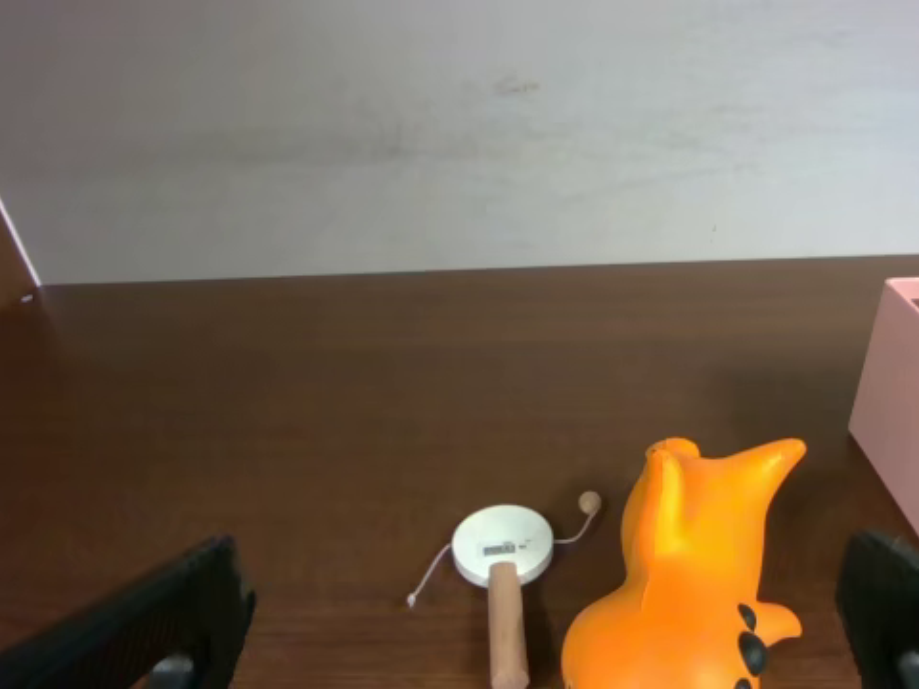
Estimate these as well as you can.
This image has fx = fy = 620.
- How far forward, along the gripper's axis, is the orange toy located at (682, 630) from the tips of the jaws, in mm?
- 73 mm
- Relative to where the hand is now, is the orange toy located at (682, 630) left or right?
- right
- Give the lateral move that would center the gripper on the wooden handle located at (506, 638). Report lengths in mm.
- left: 17 mm
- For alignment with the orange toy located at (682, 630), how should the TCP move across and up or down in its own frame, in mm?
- right: 45 mm and down: 104 mm
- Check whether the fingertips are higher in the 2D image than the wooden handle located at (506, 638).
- yes
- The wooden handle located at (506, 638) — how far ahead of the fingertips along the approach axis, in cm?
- 10.5 cm
